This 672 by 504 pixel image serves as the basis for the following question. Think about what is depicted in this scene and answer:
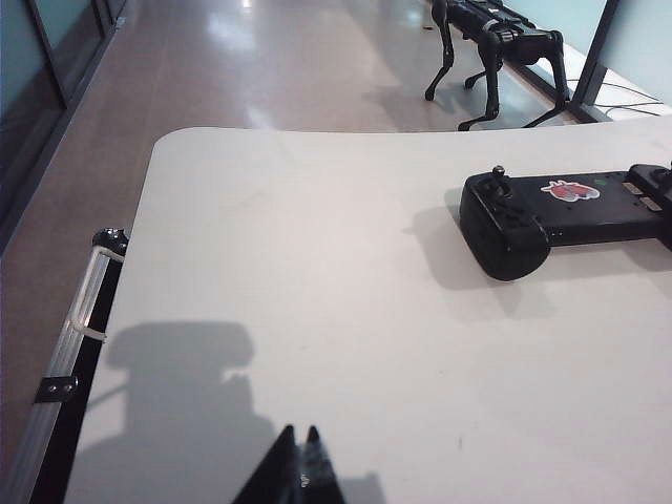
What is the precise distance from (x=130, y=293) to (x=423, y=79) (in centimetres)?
244.7

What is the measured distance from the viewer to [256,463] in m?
0.25

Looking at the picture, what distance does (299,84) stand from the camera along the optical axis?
2.39 m

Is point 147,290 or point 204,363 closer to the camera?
point 204,363

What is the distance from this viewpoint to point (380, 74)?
2.55 meters

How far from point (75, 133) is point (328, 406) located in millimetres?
1999

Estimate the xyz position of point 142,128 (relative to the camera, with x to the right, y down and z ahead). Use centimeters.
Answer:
(-82.8, -50.9, 195.6)

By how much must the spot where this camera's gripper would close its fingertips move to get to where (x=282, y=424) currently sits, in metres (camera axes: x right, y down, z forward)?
(-0.026, 0.060, 0.177)

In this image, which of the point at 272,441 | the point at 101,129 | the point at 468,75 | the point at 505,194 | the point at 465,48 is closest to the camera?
the point at 272,441

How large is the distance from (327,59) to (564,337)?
2.62 m

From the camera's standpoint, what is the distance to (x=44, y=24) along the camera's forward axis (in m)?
1.84

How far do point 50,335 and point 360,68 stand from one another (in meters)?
2.04

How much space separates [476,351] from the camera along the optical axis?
32.0 cm

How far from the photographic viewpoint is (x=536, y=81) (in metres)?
2.52

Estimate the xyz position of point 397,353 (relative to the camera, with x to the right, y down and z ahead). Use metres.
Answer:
(0.035, 0.066, 0.315)

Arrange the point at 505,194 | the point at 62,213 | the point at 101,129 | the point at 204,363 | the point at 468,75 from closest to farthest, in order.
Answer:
1. the point at 204,363
2. the point at 505,194
3. the point at 62,213
4. the point at 101,129
5. the point at 468,75

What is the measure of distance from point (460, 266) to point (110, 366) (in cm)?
26.0

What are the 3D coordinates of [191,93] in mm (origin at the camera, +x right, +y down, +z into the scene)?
(-716, -744, 2234)

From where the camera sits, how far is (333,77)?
2.49 meters

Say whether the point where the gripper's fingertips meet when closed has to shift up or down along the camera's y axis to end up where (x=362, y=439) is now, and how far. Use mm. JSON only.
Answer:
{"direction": "down", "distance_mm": 67}

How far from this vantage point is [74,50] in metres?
2.17

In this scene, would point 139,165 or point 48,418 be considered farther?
point 139,165

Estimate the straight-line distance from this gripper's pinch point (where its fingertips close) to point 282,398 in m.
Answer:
0.20

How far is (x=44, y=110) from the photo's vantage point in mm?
1797

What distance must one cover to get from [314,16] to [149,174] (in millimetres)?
3209

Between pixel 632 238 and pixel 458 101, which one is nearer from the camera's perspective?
pixel 632 238

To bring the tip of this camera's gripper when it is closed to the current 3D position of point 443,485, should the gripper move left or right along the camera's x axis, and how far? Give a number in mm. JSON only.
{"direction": "right", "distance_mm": 61}
